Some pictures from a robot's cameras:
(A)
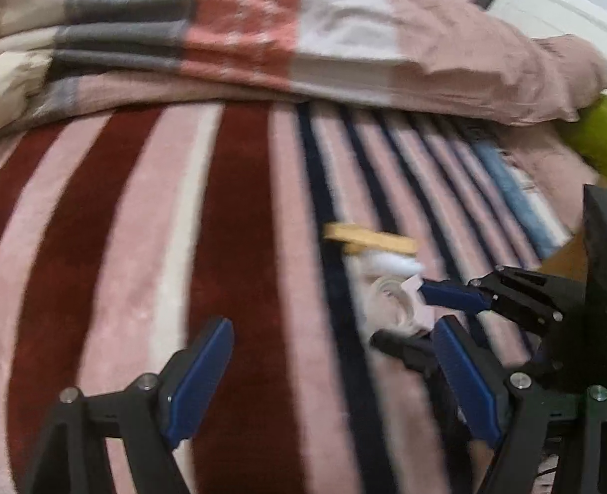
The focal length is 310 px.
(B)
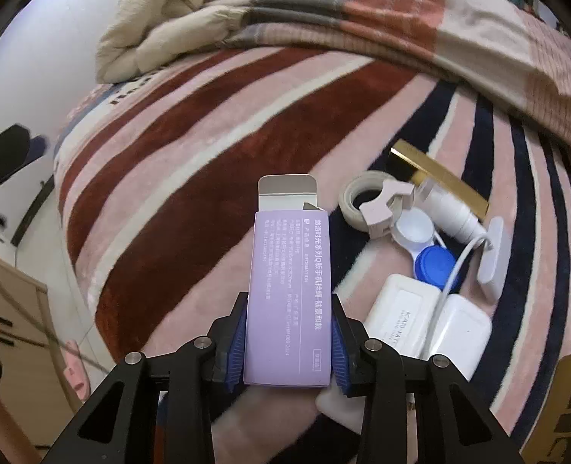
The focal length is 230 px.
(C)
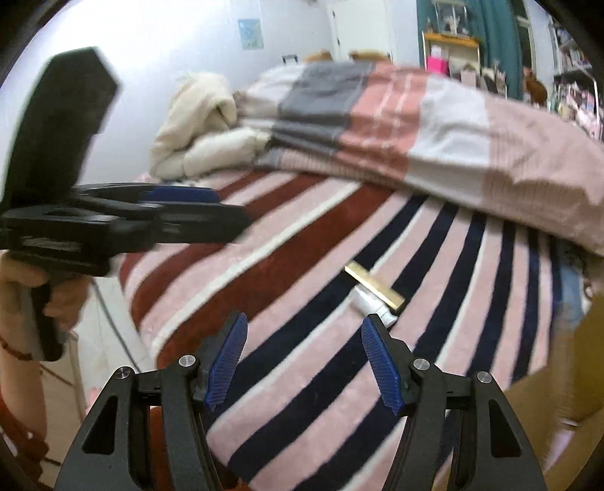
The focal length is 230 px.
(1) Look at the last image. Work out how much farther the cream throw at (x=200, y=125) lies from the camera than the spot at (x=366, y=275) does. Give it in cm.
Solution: 27.5
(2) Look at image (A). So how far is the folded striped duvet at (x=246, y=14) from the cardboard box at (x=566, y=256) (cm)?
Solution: 48.3
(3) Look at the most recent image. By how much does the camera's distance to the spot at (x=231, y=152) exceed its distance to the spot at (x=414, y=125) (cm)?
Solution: 16.1
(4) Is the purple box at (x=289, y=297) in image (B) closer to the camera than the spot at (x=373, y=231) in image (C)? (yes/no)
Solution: Yes
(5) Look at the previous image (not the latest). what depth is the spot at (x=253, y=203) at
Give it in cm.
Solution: 15.5
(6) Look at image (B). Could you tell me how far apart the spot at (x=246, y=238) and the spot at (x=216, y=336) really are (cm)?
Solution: 7.2
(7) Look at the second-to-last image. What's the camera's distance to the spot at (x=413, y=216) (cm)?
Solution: 12.9
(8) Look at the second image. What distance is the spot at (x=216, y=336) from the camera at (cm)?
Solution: 8.0
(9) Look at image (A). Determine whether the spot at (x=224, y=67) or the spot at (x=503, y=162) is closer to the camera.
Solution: spot at (x=224, y=67)
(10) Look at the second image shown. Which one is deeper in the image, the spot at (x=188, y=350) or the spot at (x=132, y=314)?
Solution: spot at (x=132, y=314)
